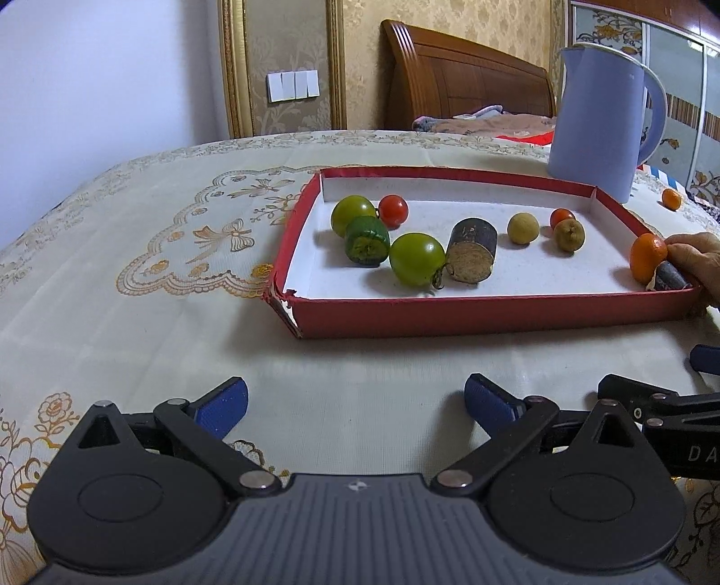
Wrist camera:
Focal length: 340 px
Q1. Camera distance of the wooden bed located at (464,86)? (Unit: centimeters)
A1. About 125.4 cm.

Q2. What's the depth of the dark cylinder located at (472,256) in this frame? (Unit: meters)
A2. About 0.203 m.

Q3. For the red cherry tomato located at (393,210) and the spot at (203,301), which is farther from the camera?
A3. The red cherry tomato located at (393,210).

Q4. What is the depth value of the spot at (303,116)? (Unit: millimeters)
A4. About 926 mm.

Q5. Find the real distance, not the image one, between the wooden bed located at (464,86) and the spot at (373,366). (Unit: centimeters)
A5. About 155.3 cm.

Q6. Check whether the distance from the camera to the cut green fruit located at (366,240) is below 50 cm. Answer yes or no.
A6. Yes.

